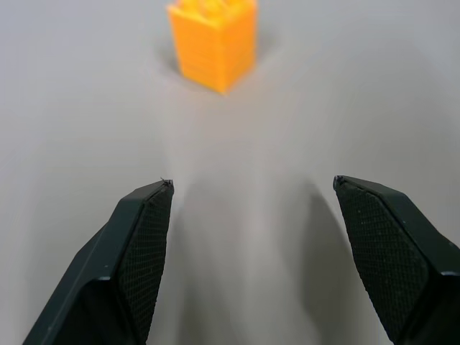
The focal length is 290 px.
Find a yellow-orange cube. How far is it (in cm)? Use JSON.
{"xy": [213, 41], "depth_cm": 12.1}
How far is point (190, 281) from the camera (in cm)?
9.3
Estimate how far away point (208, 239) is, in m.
0.10
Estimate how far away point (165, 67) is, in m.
0.15
